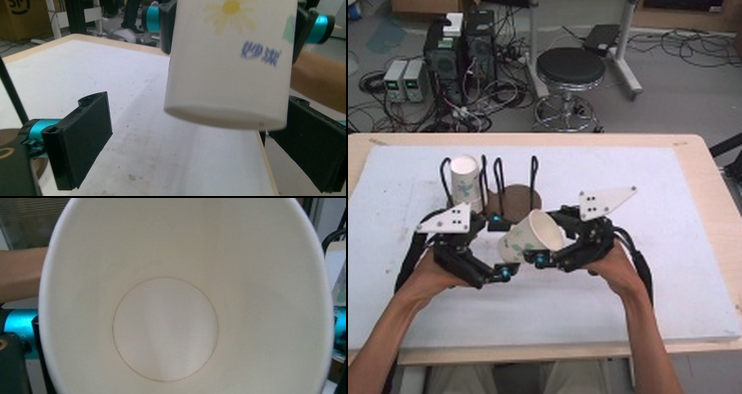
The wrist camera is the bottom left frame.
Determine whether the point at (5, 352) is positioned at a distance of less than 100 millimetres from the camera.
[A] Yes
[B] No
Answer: A
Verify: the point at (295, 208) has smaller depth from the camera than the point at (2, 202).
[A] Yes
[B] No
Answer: A
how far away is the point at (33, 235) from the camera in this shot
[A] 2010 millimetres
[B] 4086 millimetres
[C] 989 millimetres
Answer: A
